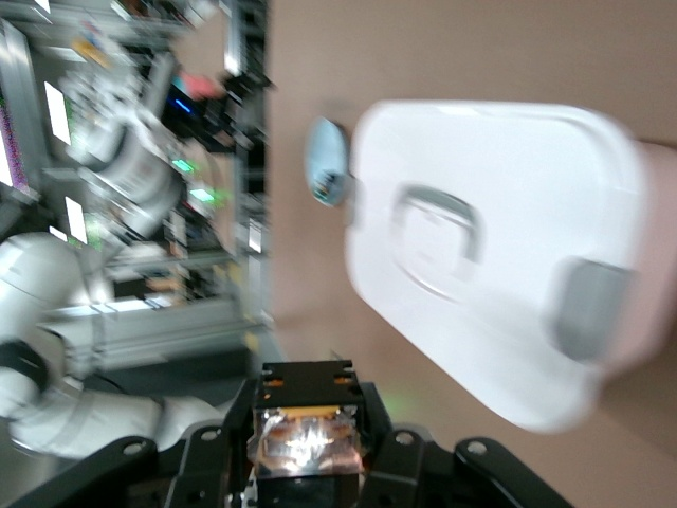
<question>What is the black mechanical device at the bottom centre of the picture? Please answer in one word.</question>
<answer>Gripper</answer>
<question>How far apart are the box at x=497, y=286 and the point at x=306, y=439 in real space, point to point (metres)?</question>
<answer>0.224</answer>
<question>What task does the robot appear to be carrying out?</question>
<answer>Handling items on a tabletop</answer>
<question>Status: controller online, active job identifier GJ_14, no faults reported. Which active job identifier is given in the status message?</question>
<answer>The active job identifier is GJ_14.</answer>
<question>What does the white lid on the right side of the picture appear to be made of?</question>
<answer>The white lid appears to be made of plastic.</answer>
